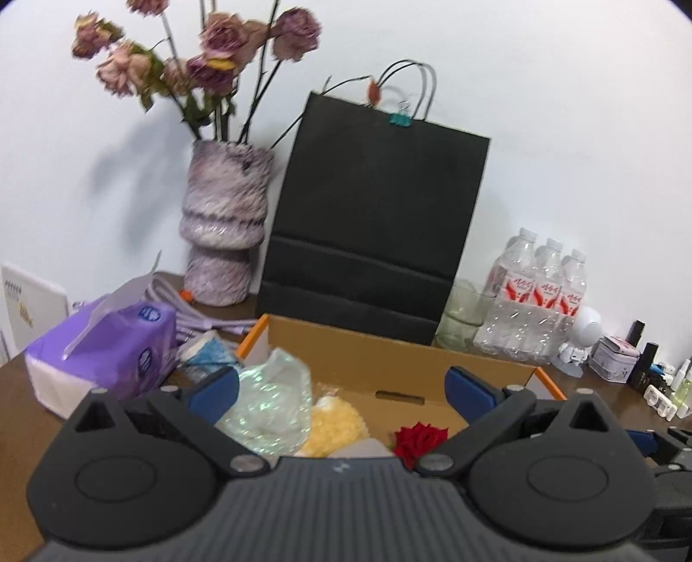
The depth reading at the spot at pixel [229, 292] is 470 mm.
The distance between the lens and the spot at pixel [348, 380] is 350 mm.
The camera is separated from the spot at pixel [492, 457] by 57 mm.
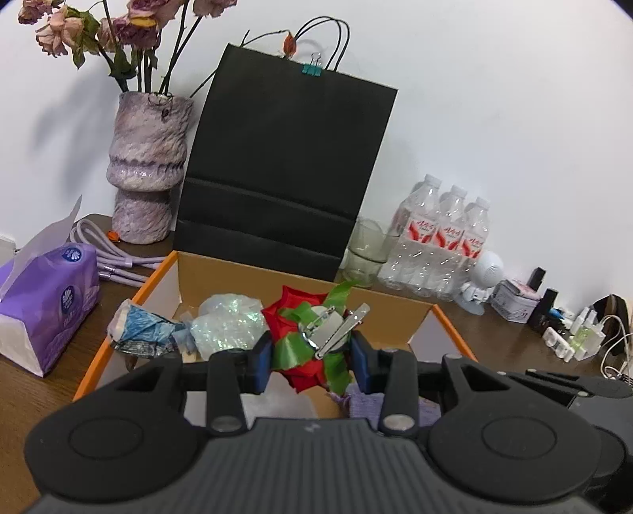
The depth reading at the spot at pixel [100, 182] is 468 mm.
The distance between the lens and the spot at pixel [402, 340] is 389 mm.
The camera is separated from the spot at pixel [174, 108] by 347 mm.
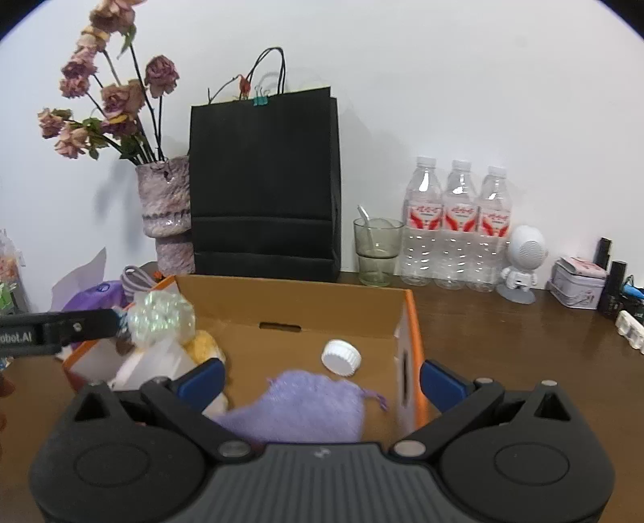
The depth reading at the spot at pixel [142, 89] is 335 mm.
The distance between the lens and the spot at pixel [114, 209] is 658 mm.
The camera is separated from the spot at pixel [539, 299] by 468 mm.
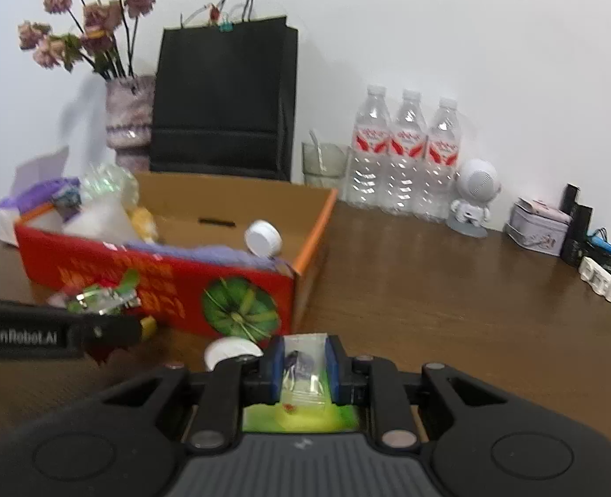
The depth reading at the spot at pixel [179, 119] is 526 mm.
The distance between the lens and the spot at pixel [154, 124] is 533 mm.
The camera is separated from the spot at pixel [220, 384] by 77 mm.
